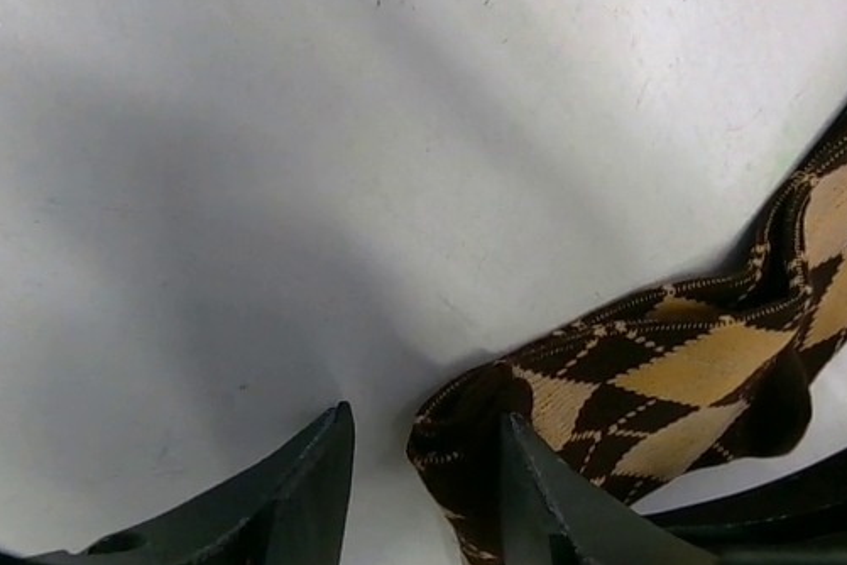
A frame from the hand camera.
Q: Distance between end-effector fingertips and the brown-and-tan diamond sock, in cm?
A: 8.3 cm from the fingertips.
